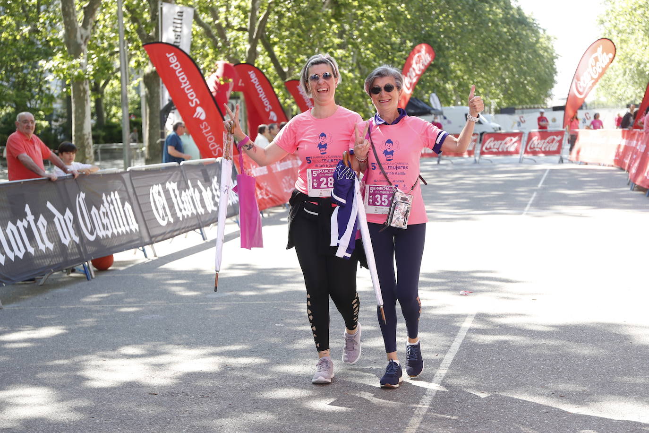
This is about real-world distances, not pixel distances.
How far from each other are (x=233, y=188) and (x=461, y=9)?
1512 inches

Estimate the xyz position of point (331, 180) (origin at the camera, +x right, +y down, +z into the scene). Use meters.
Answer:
(0.04, -0.21, 4.95)

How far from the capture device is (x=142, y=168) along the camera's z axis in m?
11.6

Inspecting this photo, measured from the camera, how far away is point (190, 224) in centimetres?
1273

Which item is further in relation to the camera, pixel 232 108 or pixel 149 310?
pixel 232 108

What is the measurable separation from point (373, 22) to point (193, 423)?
27434 mm

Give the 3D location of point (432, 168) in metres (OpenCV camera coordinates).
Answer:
(3.91, -1.75, 30.25)

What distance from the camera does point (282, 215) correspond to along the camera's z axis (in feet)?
52.1

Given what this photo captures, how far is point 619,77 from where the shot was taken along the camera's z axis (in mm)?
78812

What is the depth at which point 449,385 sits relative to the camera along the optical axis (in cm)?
505

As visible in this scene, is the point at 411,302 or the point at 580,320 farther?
the point at 580,320

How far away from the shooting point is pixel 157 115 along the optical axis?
2884cm

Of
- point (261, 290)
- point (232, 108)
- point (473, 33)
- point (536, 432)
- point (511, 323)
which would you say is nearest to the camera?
point (536, 432)

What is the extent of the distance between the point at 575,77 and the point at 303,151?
23502 millimetres

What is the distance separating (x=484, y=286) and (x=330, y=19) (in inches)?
823

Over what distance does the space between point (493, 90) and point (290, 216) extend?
7150cm

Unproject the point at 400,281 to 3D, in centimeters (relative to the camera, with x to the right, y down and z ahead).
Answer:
(46, 39, 505)

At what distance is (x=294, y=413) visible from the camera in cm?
464

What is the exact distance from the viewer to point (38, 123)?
43406mm

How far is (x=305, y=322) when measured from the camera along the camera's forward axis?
698cm

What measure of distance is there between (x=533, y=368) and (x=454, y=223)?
8035 millimetres

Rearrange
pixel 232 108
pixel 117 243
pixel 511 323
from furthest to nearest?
pixel 232 108 > pixel 117 243 > pixel 511 323

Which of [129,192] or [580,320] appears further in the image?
[129,192]
